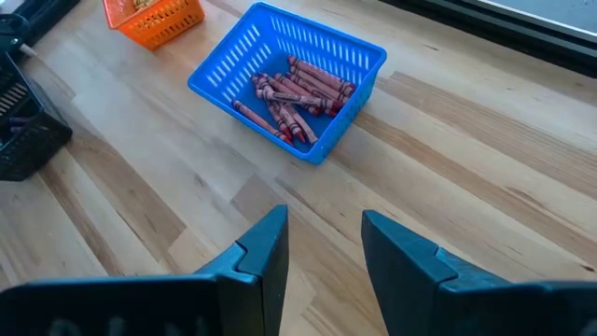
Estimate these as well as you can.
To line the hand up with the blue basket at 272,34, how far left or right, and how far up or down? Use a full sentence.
For the TCP to aim directly at the blue basket at 272,34, the required in-plane correction is 1.8 inches to the left and 3.0 inches up.
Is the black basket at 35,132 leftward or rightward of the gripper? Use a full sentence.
From the hand's current position, the black basket at 35,132 is to the left.
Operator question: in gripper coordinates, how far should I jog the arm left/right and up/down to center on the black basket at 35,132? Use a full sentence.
It's 12.6 inches to the left and 1.0 inches down in the gripper's frame.
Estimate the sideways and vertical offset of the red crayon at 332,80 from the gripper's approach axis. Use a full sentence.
Move the gripper 0.6 inches to the right and 1.2 inches up.
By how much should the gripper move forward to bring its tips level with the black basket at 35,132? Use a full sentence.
Counting only the direction the gripper points, the black basket at 35,132 is ahead of the jaw tips by 9.4 inches.
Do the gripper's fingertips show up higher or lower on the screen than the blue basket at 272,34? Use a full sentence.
The gripper's fingertips are lower in the shot.
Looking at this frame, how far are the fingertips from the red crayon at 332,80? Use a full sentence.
Distance from the claw tips to the red crayon at 332,80 is estimated at 8.6 inches.
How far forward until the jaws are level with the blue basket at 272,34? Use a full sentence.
The approach depth from the fingertips to the blue basket at 272,34 is about 10.1 inches.
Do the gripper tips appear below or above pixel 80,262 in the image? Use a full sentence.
In the image, the gripper tips are above pixel 80,262.
